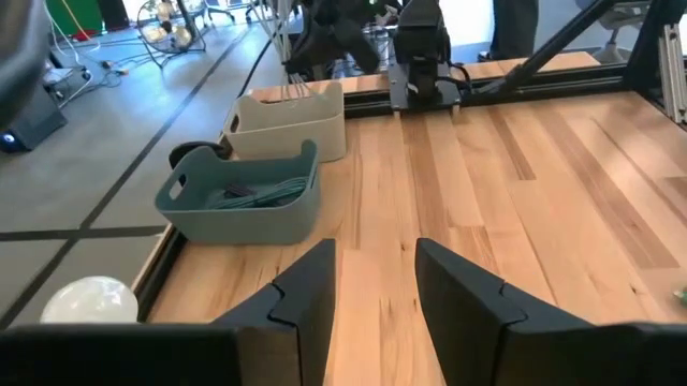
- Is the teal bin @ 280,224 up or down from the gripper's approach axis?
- down
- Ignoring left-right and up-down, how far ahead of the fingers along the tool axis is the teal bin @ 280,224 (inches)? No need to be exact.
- about 12 in
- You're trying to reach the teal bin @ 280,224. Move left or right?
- left
